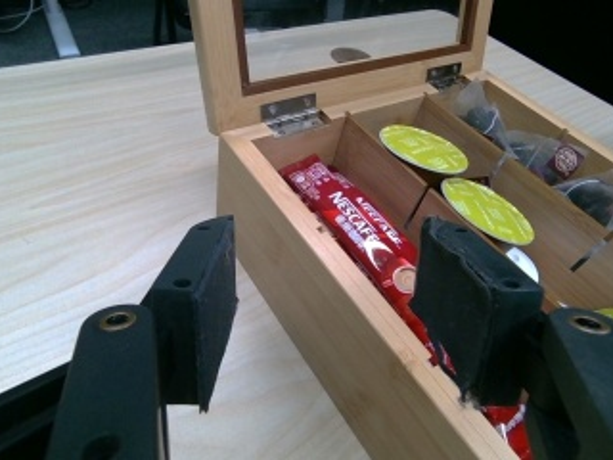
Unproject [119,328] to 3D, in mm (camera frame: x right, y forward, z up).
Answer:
(-30, 66, -16)

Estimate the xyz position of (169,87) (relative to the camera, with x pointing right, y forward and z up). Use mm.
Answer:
(-123, 369, 128)

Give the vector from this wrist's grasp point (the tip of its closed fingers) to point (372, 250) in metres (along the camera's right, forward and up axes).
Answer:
(0.027, 0.093, -0.002)

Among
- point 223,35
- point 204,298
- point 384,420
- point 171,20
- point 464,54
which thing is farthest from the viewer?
point 171,20

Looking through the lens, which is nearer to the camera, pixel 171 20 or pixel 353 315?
pixel 353 315

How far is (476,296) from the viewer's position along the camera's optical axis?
0.08 metres

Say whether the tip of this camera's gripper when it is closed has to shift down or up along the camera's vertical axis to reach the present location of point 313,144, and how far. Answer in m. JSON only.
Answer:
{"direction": "up", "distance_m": 0.058}

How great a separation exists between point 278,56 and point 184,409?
190 mm

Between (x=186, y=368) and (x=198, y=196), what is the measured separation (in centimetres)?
22.3

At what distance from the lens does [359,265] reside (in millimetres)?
206

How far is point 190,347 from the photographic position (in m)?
0.07

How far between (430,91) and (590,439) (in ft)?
0.88

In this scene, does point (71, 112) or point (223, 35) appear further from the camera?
point (71, 112)

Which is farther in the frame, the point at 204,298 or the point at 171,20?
the point at 171,20

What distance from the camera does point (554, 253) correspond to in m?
0.24

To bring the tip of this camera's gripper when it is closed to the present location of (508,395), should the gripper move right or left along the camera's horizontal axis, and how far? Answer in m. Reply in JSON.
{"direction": "right", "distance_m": 0.033}

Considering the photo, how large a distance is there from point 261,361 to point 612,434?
7.23 inches

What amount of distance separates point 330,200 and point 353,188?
2.4 cm

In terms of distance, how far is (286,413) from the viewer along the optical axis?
202 mm

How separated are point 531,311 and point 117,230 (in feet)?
0.79

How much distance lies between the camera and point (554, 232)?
0.24 metres

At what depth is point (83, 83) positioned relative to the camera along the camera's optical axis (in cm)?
35.1

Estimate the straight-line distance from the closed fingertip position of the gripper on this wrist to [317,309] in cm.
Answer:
8.2

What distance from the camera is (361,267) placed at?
20.5 cm

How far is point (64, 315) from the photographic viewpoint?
0.21 m

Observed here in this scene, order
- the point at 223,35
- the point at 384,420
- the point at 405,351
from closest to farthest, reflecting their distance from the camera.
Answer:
the point at 405,351 → the point at 384,420 → the point at 223,35

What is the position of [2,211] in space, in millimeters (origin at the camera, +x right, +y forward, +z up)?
(-188, 249, 11)
